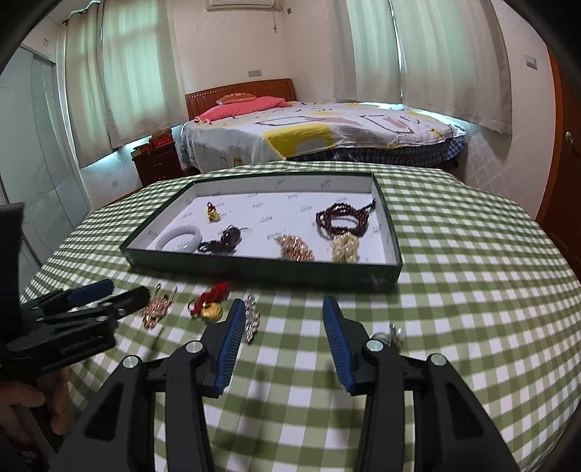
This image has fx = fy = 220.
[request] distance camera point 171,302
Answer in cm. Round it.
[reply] Measured from the camera, point 171,302 is 21 cm away.
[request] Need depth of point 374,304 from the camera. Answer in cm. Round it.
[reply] From the viewpoint of this photo, point 374,304 is 18 cm away.
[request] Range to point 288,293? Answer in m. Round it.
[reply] From the lens, point 288,293 is about 0.20 m away.
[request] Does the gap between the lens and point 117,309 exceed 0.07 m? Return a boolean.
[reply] True
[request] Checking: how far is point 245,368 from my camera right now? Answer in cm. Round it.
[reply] Point 245,368 sits 15 cm from the camera.
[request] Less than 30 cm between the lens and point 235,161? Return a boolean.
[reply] False
